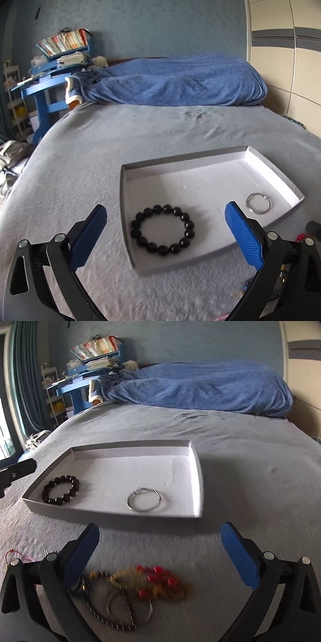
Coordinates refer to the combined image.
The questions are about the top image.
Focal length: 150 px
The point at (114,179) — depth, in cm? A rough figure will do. 29
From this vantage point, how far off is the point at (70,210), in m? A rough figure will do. 0.22
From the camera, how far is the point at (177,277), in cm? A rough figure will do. 14
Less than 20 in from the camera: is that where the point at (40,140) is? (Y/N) N
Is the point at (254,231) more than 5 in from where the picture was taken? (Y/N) N
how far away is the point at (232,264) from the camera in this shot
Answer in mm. 142
